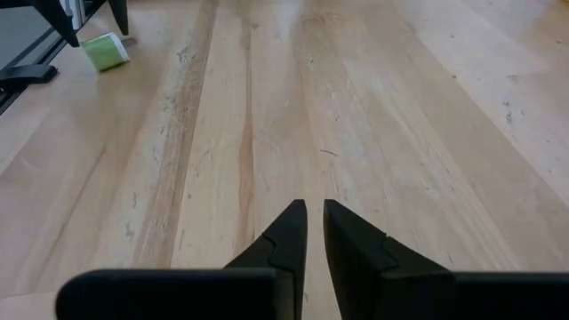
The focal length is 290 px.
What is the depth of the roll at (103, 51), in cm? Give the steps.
Real size ≈ 3.6 cm
Edge pixels: (90, 58), (122, 43)
Size in pixels = √((122 - 90)² + (58 - 43)²) = 35 px
Depth = focal length × real size / size in pixels = 290 × 3.6 / 35 = 29.8 cm
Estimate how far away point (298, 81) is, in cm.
27.6
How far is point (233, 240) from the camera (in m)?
0.169
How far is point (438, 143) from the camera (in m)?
0.213
